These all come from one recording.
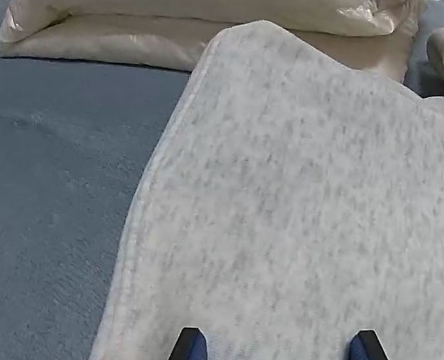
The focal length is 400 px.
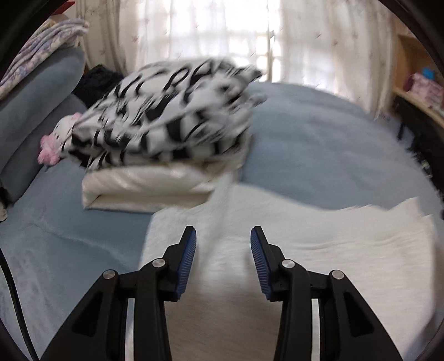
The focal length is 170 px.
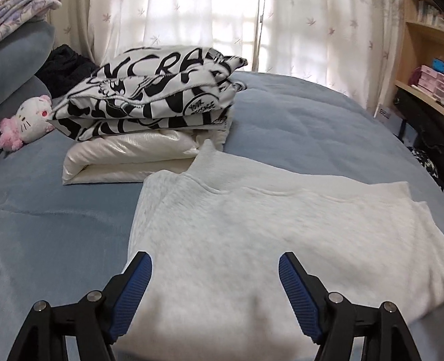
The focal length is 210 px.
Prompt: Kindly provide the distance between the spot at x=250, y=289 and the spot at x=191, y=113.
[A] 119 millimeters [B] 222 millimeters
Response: B

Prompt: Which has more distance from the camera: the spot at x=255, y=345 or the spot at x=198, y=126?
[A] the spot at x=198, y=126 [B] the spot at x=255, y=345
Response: A

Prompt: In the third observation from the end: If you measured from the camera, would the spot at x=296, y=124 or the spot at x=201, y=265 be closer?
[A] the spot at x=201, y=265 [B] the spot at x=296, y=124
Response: A

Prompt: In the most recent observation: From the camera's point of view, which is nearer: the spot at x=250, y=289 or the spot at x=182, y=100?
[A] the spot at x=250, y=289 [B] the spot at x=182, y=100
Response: A

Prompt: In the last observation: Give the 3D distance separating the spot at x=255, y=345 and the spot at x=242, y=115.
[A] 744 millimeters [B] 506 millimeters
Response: B

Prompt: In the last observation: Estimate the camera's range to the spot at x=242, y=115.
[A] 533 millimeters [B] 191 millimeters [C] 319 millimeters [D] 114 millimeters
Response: A

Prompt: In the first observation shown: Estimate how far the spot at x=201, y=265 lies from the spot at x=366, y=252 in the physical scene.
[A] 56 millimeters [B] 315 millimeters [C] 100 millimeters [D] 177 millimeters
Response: A

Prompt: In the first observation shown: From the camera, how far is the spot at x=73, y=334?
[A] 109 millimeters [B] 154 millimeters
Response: A

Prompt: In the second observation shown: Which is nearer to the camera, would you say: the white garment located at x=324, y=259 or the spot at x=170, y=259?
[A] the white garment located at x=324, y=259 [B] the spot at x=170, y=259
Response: B

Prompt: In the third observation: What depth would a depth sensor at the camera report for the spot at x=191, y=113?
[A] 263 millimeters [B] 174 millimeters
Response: A

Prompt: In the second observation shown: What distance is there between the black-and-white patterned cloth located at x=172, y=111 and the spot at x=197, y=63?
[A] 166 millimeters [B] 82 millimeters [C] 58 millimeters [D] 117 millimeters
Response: A

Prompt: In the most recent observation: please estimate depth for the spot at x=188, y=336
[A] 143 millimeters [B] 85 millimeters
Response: A

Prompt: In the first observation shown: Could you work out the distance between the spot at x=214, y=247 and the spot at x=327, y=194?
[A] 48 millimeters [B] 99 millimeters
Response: A

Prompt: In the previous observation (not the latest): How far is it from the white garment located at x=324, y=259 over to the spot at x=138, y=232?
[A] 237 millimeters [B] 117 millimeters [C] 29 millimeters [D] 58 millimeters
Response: A

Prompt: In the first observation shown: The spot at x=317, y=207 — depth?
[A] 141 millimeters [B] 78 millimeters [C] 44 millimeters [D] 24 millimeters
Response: A

